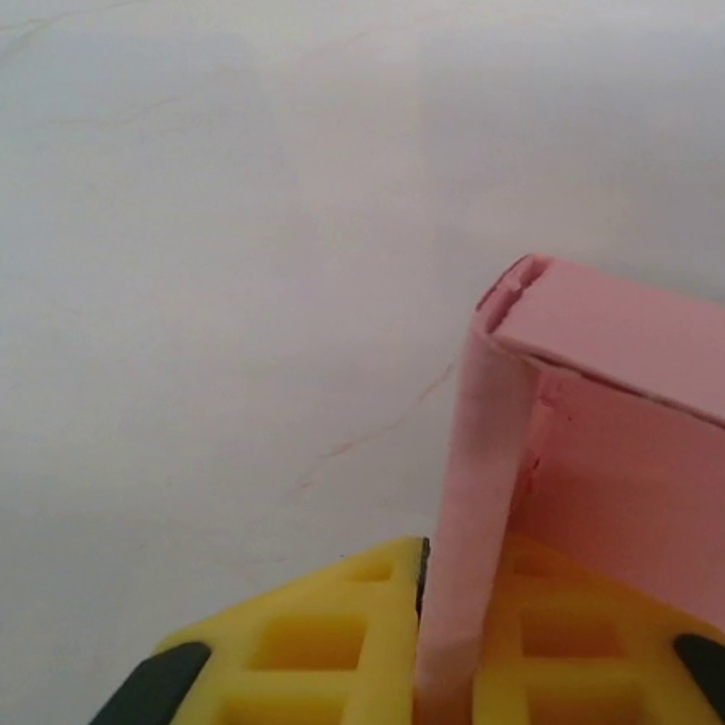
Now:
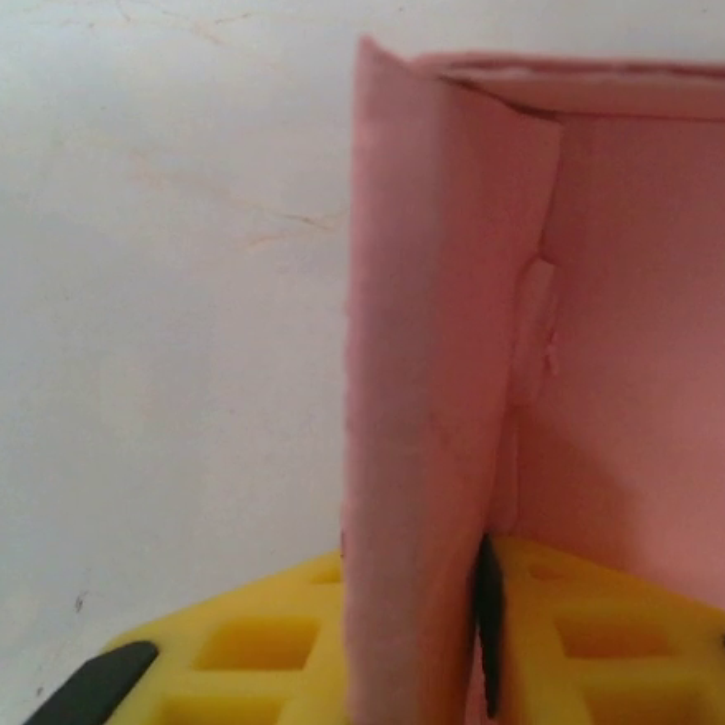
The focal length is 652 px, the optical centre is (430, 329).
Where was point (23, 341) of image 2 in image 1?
out of view
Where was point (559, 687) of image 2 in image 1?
on the gripper
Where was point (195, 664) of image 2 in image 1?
on the gripper
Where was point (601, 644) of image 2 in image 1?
on the gripper
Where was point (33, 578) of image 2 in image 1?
out of view
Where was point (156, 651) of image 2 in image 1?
on the gripper
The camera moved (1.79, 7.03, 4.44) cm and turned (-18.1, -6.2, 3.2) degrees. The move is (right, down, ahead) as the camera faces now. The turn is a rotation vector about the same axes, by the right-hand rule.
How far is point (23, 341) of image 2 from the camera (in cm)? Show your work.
Same point in image 1: out of view, so can't triangulate
Estimated depth ≈ 12.9 cm
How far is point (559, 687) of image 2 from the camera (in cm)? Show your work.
Same point in image 1: it moves with the camera, so can't triangulate
Estimated depth ≈ 5.6 cm
